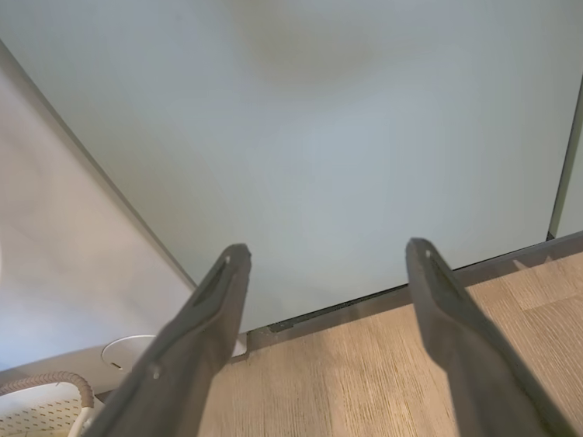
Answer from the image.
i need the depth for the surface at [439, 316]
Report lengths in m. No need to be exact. About 0.08m
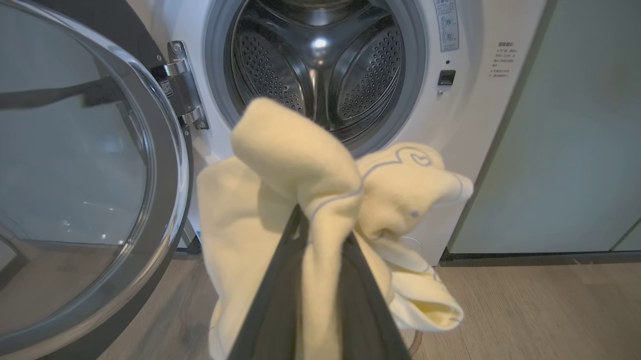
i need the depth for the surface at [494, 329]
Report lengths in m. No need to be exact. About 0.52m
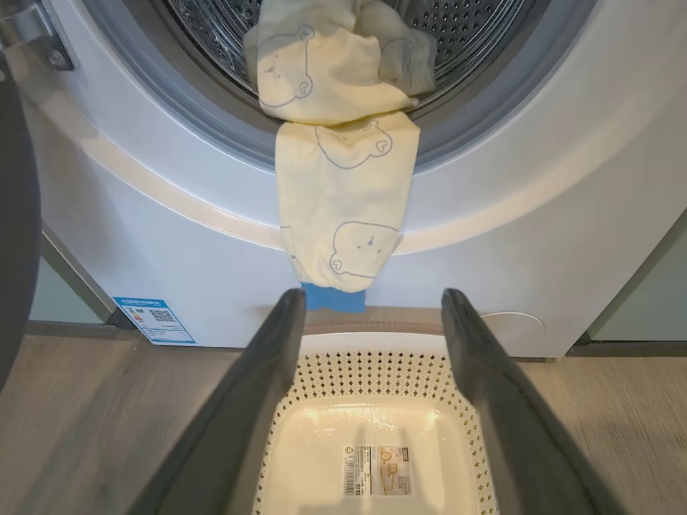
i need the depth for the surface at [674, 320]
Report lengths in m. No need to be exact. About 0.38m
